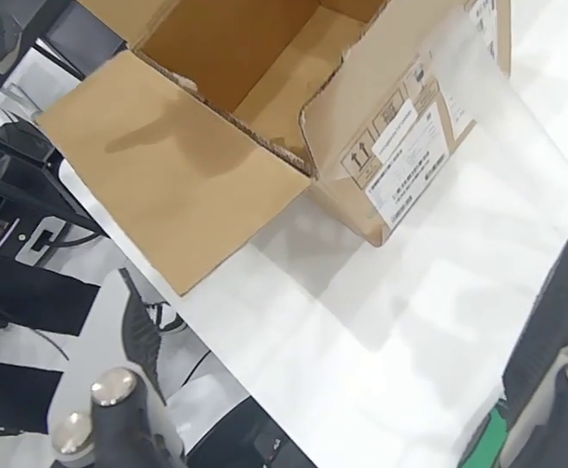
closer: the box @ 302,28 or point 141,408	point 141,408
